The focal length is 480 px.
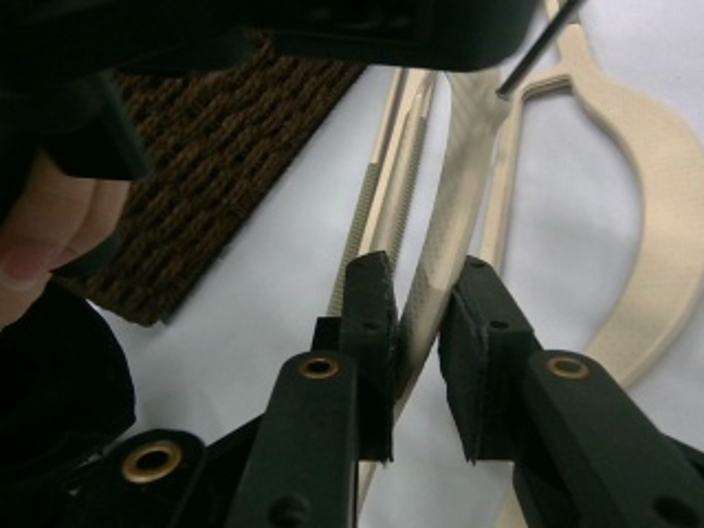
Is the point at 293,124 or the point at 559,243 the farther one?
the point at 293,124

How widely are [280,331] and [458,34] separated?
6.98 inches

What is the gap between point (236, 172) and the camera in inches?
10.81

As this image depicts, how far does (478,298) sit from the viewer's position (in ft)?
0.274

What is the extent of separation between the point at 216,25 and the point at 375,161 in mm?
179

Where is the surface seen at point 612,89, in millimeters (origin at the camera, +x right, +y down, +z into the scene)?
(98, -66, 175)

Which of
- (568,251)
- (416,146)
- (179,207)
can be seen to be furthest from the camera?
(179,207)

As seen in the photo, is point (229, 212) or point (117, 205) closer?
point (117, 205)

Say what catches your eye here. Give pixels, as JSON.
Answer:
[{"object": "hanger", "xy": [438, 265]}]

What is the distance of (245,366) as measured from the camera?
229 mm

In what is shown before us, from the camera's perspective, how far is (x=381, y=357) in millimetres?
76

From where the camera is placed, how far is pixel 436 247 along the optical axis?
0.086 m

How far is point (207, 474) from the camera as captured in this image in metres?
0.060

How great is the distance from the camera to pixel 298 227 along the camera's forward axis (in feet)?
0.852

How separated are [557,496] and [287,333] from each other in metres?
0.170

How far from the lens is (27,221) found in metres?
0.111

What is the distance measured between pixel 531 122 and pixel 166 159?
0.180 metres

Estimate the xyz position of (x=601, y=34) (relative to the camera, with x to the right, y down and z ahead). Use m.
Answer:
(0.106, -0.098, 0.197)
